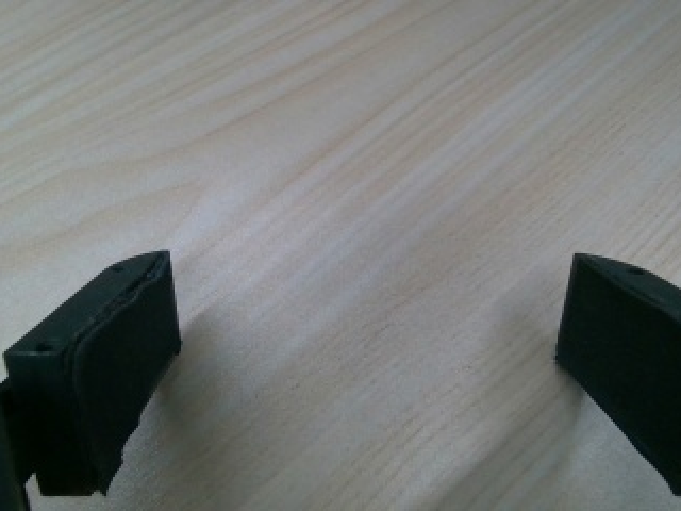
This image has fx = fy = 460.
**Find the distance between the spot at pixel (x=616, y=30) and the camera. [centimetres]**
15 cm.

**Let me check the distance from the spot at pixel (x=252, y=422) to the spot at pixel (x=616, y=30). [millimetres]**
164 mm.

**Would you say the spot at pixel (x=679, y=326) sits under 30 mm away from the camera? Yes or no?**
No.

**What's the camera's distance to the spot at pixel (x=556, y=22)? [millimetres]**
154 mm.

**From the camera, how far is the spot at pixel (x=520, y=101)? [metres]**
0.14 m.

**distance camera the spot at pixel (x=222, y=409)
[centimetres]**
10 cm.

